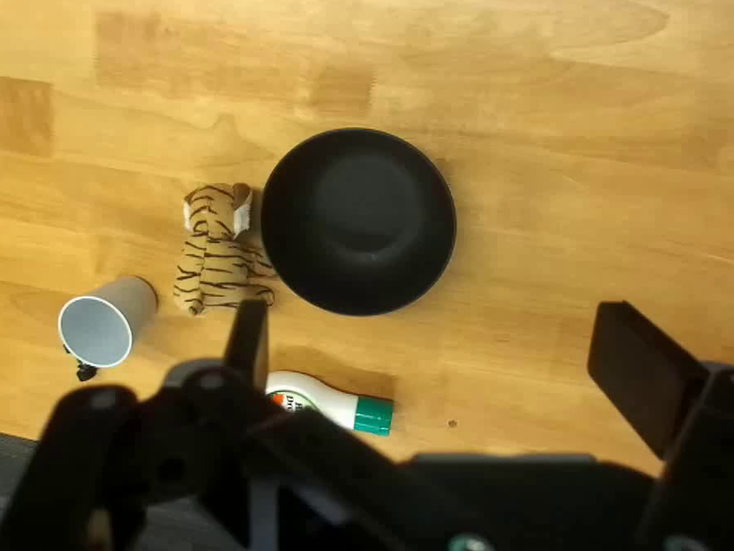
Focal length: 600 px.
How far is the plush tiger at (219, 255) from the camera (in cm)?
55.6
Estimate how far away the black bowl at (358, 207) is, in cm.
53.5
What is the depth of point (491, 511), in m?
0.084
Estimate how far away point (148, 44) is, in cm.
57.3
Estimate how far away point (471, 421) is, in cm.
63.9
